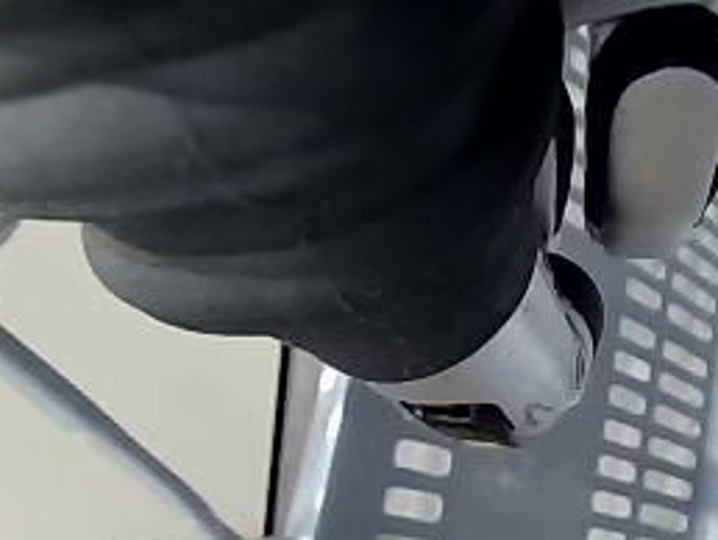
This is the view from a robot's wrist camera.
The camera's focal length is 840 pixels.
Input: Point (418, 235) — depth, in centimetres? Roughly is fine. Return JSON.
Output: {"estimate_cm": 7}
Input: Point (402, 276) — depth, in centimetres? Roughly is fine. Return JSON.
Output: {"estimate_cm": 8}
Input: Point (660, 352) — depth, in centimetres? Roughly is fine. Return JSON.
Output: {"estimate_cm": 31}
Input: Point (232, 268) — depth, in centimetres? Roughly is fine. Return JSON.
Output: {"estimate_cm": 8}
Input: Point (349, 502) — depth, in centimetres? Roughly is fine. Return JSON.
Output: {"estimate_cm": 24}
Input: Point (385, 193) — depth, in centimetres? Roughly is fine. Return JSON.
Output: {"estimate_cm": 7}
